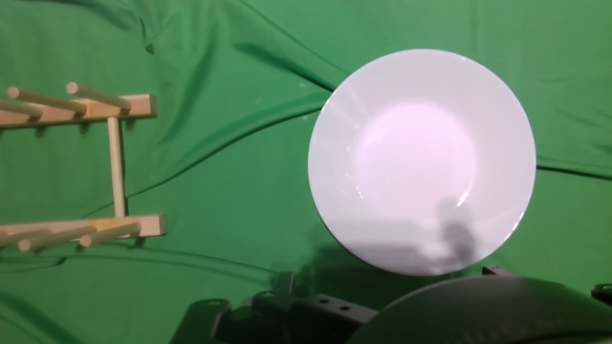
(1) I'm about to grab the dish. How wide is it?
1: 11.8 inches
2: 8.1 inches
Solution: 2
(2) What's the camera's distance to the dish?
1: 16.4 inches
2: 25.7 inches
Solution: 1
